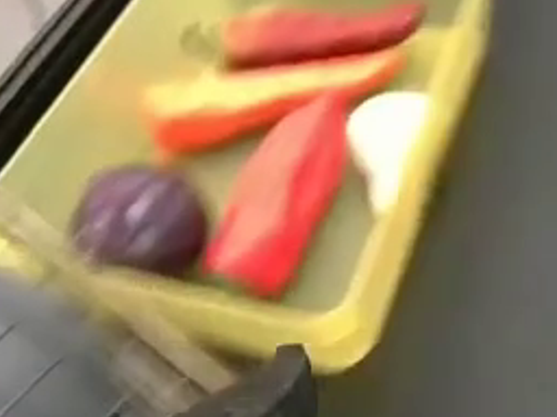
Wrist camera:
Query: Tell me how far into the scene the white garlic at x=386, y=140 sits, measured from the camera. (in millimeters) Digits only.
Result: 358
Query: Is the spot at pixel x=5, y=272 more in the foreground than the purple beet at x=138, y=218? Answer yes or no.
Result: No.
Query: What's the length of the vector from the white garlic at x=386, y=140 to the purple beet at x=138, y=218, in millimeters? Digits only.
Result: 124
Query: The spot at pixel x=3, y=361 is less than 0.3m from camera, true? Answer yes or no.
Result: No.
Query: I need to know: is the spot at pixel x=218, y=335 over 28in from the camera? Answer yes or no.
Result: No.
